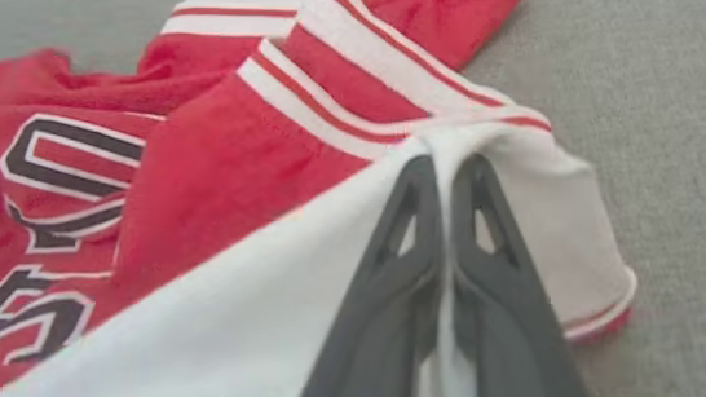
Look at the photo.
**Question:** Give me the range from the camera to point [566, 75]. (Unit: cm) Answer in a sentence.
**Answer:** I'd say 22.2 cm.

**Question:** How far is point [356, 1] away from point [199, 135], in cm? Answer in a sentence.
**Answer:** It comes to 6.9 cm.

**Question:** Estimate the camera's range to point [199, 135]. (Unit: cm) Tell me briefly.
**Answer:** 19.5 cm from the camera.

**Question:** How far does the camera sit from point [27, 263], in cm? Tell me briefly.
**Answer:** Roughly 22.1 cm from the viewpoint.

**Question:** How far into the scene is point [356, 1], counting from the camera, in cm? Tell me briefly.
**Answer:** Estimated at 21.6 cm.

